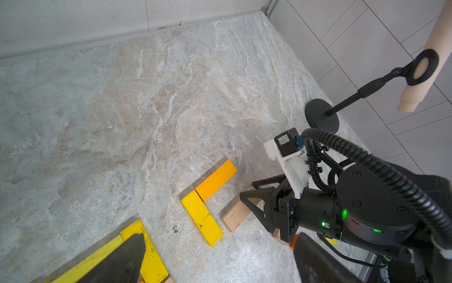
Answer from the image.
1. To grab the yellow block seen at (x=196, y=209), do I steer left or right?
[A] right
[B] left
[B]
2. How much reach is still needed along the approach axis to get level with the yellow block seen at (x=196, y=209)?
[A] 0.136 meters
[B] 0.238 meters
[A]
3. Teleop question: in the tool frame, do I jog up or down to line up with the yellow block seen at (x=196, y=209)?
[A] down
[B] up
[A]
